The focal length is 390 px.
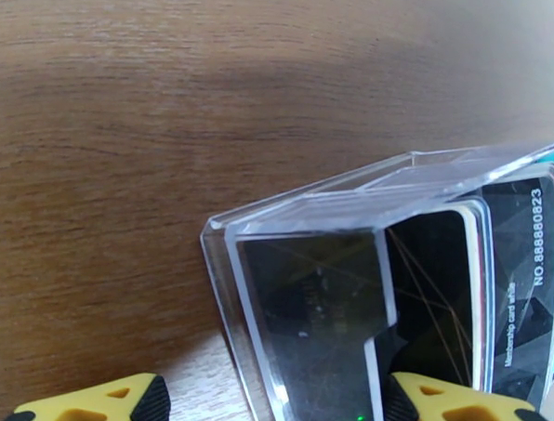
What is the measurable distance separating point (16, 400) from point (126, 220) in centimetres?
5.7

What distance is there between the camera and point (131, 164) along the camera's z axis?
0.089 m

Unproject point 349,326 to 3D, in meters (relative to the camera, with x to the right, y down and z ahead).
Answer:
(0.016, 0.026, 0.083)

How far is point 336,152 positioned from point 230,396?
8.3 centimetres

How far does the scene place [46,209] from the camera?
78 mm

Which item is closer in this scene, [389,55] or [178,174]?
[178,174]

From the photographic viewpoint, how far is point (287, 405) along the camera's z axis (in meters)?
0.103

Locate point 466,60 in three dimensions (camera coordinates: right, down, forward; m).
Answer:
(0.100, -0.078, 0.177)

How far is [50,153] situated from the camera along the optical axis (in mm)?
78

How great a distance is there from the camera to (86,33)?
3.16 inches

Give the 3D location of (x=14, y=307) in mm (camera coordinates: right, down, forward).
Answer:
(-61, 23, 73)

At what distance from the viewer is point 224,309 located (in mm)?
104

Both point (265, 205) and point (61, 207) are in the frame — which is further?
point (265, 205)

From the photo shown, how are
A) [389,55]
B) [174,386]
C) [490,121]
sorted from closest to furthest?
1. [174,386]
2. [389,55]
3. [490,121]

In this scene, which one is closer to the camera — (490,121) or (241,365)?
(241,365)

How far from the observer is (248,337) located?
108 millimetres

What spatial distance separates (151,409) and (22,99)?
0.257 feet

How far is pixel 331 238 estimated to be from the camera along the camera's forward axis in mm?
81

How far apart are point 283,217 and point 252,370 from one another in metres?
0.048

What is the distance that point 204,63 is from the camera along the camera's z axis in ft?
0.324

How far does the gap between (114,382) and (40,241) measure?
3.8cm

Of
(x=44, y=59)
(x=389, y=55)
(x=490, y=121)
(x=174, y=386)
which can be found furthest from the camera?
(x=490, y=121)

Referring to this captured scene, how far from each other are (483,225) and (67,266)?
0.310ft
